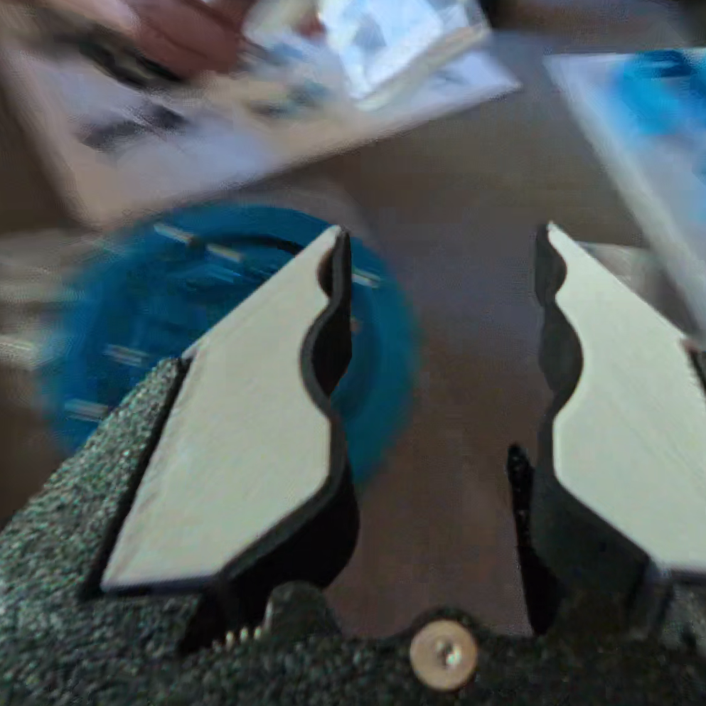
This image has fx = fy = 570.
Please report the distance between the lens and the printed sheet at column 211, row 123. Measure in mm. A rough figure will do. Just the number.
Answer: 349
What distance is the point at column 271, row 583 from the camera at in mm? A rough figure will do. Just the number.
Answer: 72
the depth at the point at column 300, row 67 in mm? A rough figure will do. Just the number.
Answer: 373
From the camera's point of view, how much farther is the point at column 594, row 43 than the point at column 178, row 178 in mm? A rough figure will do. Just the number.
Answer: 72
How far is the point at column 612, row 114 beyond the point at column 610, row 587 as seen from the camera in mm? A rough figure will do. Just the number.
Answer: 301
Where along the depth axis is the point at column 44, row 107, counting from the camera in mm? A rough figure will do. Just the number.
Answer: 348
